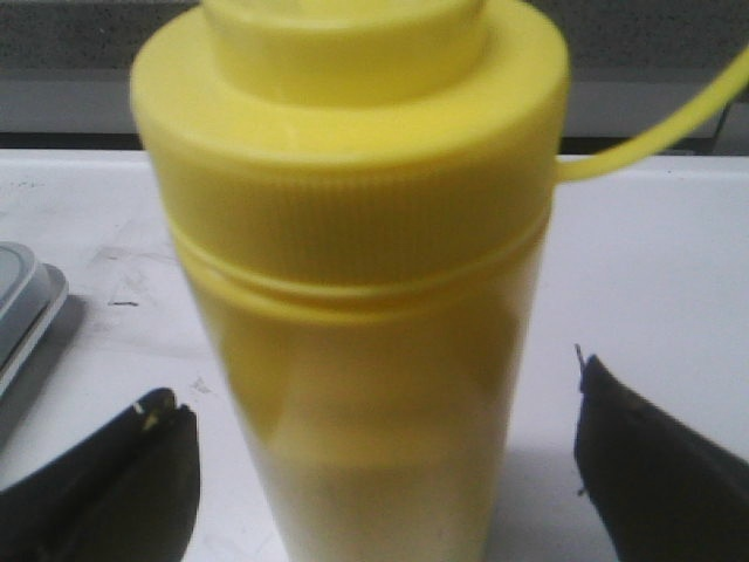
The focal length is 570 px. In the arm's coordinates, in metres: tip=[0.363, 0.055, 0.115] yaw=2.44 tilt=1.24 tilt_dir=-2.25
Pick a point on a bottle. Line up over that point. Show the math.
Bottle: at (364, 281)
Where the gripper would land: (385, 425)
Error right in the picture ≈ 0.000 m
Error up in the picture ≈ -0.011 m (as if seen from straight overhead; perspective puts the point's pixel above the landing spot)
Picture right, in the arm's axes = (cos(yaw), sin(yaw)) = (cos(2.44), sin(2.44)) = (-0.764, 0.645)
Picture up, in the arm's axes = (-sin(yaw), cos(yaw)) = (-0.645, -0.764)
Move = error right * picture right + error up * picture up = 0.000 * (-0.764, 0.645) + (-0.011) * (-0.645, -0.764) = (0.007, 0.008) m
Target = tip + move = (0.363, 0.055) + (0.007, 0.008) = (0.370, 0.063) m
Length of the move = sqrt(0.007^2 + 0.008^2) = 0.011 m
Lined up to begin with (within 0.02 m)? 0.011 < 0.02, so yes
